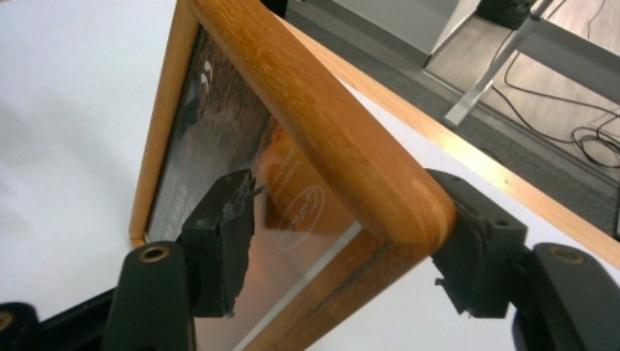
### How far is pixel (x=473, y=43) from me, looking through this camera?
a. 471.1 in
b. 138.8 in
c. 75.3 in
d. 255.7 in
c. 75.3 in

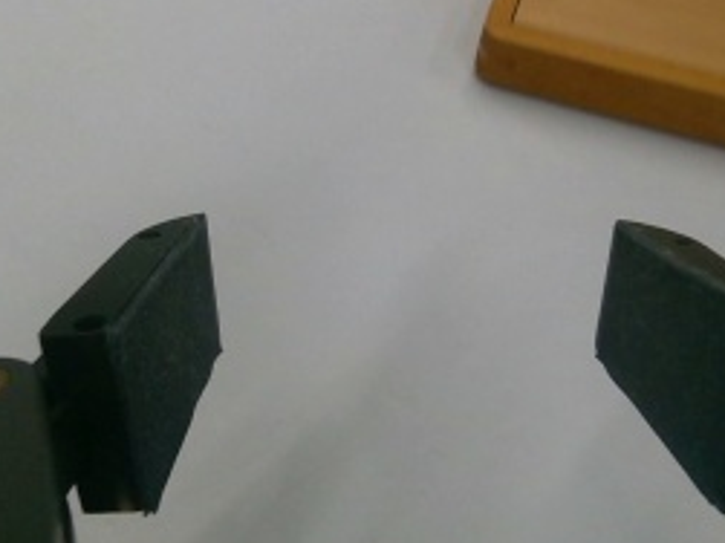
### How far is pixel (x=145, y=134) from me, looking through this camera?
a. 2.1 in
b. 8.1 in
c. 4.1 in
b. 8.1 in

